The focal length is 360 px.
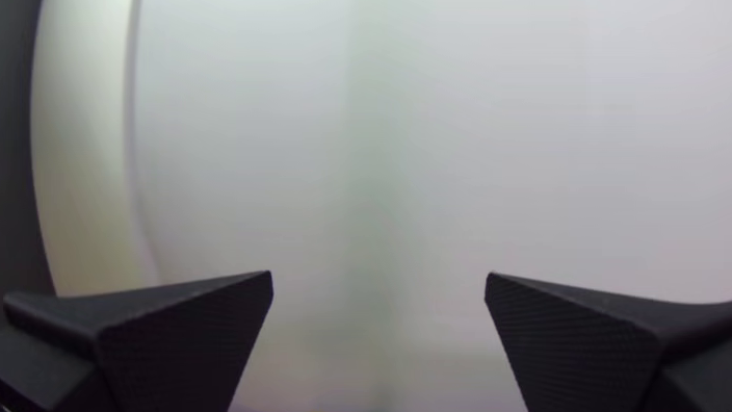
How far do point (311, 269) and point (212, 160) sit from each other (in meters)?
0.276

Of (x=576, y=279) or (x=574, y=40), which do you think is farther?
(x=576, y=279)

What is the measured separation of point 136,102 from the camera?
64.3 centimetres

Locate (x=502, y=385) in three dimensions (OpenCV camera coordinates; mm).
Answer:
(272, 366, 623)

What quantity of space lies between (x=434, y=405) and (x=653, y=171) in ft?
2.054

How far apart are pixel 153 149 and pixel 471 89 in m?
0.632

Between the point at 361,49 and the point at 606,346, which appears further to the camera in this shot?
the point at 361,49

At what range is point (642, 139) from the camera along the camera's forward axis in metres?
0.464

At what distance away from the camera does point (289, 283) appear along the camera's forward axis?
65.6 cm

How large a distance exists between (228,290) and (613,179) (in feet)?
2.007

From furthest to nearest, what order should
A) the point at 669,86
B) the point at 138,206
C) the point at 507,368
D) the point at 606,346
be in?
the point at 138,206 > the point at 507,368 > the point at 669,86 > the point at 606,346

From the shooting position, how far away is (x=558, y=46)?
0.462m

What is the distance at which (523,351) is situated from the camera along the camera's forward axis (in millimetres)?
84

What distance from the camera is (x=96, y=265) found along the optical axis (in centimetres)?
78.6

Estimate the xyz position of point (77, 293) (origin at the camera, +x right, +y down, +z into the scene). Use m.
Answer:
(-0.926, 0.292, 0.850)

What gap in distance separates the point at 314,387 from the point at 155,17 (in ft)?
2.864

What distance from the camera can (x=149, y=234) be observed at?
70.6 cm

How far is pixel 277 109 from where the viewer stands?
0.585m

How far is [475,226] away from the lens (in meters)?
0.565

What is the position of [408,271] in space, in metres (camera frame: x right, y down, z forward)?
(0.072, 0.112, 0.606)

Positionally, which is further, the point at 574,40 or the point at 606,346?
the point at 574,40

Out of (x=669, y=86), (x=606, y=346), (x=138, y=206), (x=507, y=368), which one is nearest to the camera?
(x=606, y=346)

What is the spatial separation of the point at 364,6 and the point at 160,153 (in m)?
0.495
